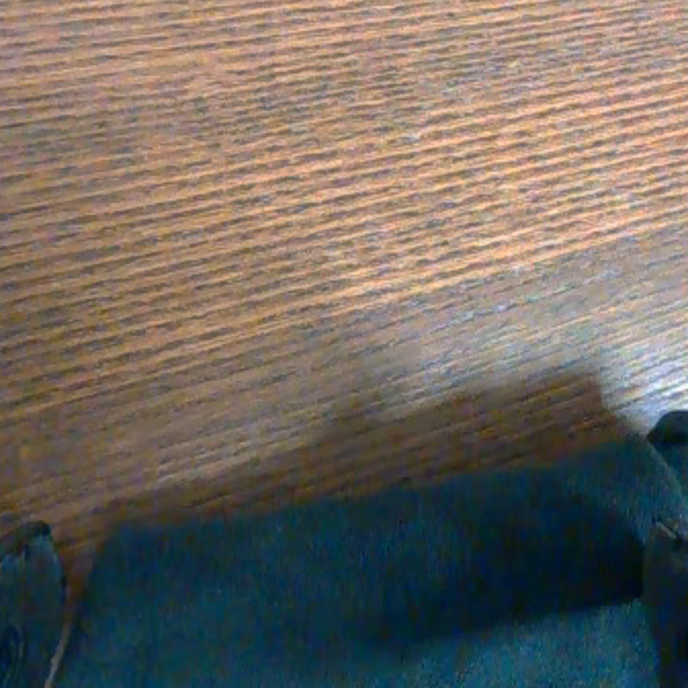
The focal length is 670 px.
Is the gap between the fingertips and the garment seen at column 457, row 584 smaller than 0.04 m?
[1] Yes [2] No

[1] Yes

